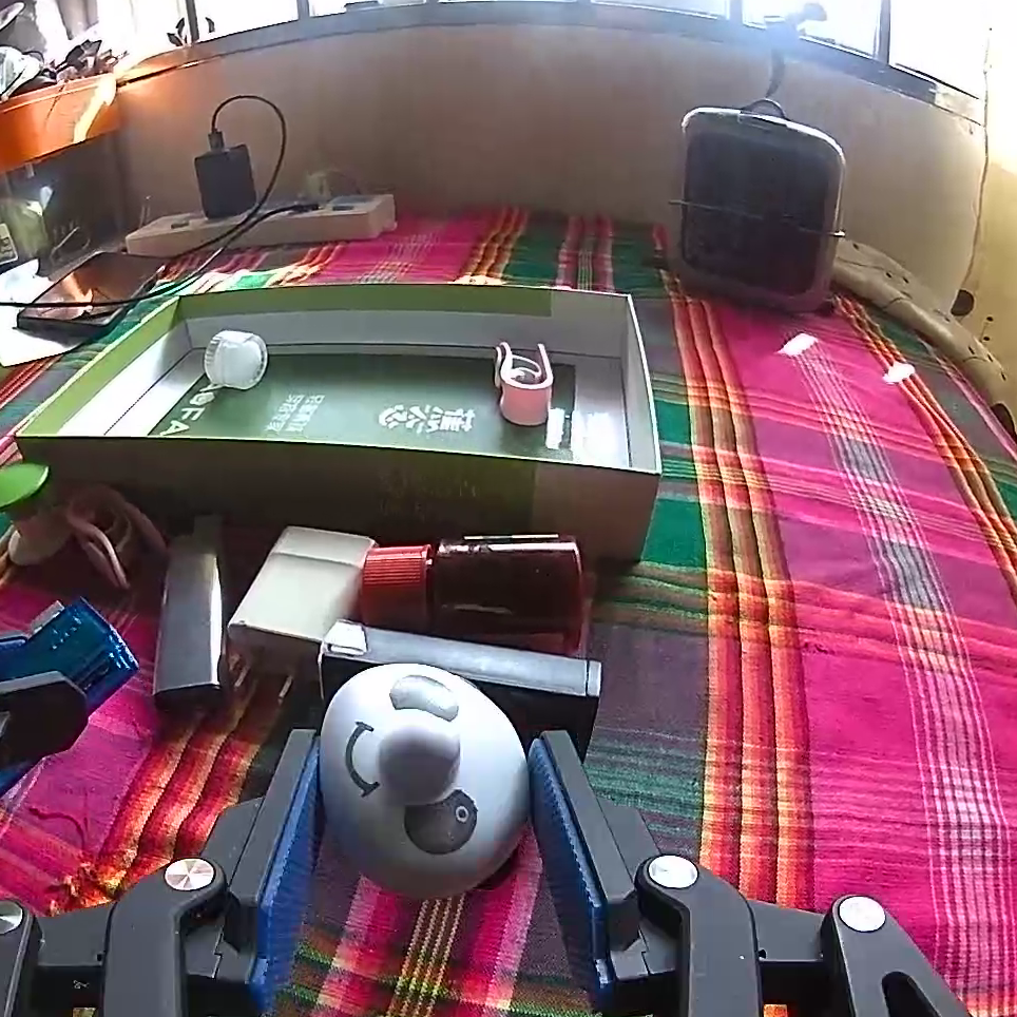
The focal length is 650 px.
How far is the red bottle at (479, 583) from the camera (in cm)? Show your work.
True size ≈ 5.7 cm
Endpoints: (363, 568), (584, 597)
Apparent size = √((584 - 363)² + (597 - 568)²) = 223 px
Distance = focal length · true size / apparent size = 650 · 5.7 / 223 = 16.6 cm
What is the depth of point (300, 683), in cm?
17.7
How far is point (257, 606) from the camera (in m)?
0.173
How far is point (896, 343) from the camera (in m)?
0.344
